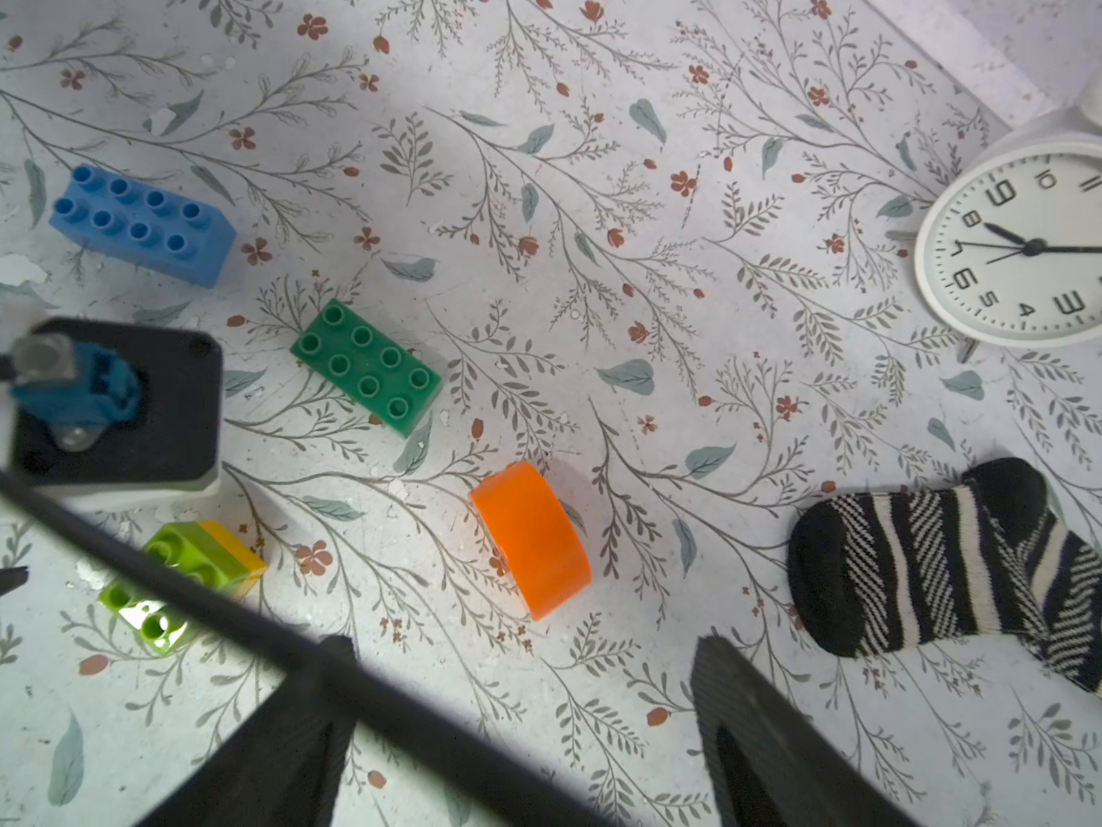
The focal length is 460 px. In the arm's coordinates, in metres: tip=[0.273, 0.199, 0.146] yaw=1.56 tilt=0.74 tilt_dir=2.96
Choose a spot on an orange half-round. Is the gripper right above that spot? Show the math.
Orange half-round: pixel (531, 546)
Going straight down, the gripper lands at: (484, 594)
Offset right in the picture ≈ 0.016 m
Offset up in the picture ≈ 0.021 m
Picture right, in the arm's axes = (cos(yaw), sin(yaw)) = (cos(1.56), sin(1.56)) = (0.011, 1.000)
Picture up, in the arm's axes = (-sin(yaw), cos(yaw)) = (-1.000, 0.011)
Move = offset right × picture right + offset up × picture up = 0.016 × (0.011, 1.000) + 0.021 × (-1.000, 0.011) = (-0.021, 0.016) m
Goal = tip + move = (0.273, 0.199) + (-0.021, 0.016) = (0.252, 0.215) m
Length of the move = √((-0.021)² + 0.016²) = 0.026 m
Lined up (within 0.02 m)? 0.026 ≥ 0.02, so no
